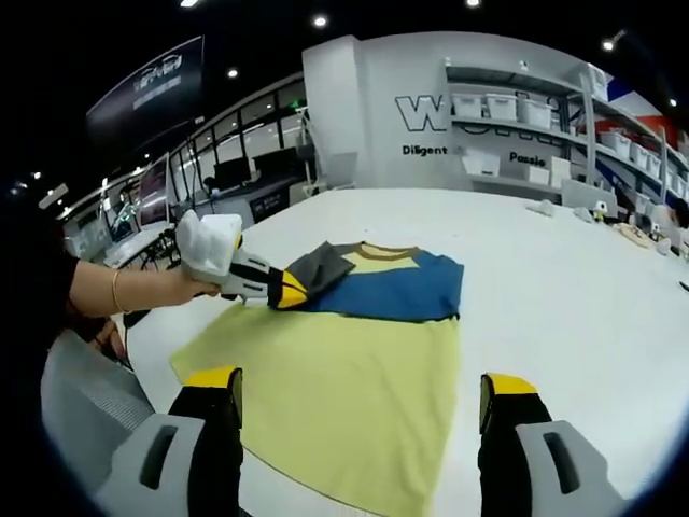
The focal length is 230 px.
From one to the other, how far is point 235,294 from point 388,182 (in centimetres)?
270.0

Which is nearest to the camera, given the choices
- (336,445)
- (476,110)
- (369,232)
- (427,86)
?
(336,445)

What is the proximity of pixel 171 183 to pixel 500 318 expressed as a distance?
7204mm

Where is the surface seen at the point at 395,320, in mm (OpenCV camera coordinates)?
(51, 67, 293)

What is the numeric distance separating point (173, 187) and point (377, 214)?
670.5 cm

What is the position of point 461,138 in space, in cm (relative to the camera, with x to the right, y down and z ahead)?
(117.3, -148.4, 205.9)

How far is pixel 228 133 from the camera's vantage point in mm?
3442

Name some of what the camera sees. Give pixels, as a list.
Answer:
- long white table [603,291]

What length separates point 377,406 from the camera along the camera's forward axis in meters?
0.189

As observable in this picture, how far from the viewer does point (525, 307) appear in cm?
26.9

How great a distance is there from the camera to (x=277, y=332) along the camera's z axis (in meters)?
0.294

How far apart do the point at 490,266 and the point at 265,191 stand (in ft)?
7.598

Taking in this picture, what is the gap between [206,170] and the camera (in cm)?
406.1

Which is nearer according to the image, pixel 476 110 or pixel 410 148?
pixel 476 110

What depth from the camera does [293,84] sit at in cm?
265.4

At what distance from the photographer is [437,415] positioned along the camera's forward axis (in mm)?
170

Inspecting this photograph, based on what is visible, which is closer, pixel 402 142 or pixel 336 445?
pixel 336 445

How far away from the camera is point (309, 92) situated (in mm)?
2088
